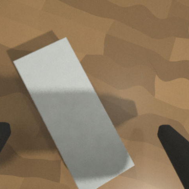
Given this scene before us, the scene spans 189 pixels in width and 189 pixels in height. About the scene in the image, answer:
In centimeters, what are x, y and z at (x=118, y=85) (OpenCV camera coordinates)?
(1.8, -0.7, 14.5)

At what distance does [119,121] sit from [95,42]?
2.46 inches

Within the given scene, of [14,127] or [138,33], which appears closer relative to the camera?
[14,127]

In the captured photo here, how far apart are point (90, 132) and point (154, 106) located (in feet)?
0.193

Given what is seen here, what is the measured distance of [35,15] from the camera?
144mm

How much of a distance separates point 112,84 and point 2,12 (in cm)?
9.8

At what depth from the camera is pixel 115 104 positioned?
0.469ft

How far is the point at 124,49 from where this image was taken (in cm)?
14.9

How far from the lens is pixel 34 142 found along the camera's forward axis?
0.132 m

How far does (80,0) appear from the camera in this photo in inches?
5.89

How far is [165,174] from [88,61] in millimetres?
102

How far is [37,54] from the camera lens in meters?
0.117

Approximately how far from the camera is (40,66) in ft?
0.383

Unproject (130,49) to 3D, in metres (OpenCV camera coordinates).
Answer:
(0.028, -0.035, 0.150)

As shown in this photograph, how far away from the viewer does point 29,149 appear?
13.1cm

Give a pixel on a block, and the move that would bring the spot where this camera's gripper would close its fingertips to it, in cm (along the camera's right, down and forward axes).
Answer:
(73, 115), offset (-0.7, -0.9, -0.1)
